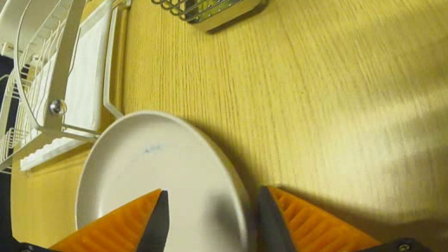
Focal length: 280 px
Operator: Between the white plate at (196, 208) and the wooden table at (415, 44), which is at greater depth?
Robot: white plate
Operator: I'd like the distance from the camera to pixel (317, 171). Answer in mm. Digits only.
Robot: 141
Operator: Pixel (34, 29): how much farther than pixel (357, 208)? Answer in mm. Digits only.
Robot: 304
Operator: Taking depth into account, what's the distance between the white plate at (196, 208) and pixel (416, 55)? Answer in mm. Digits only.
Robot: 171
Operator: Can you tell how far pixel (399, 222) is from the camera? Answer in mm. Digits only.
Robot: 107
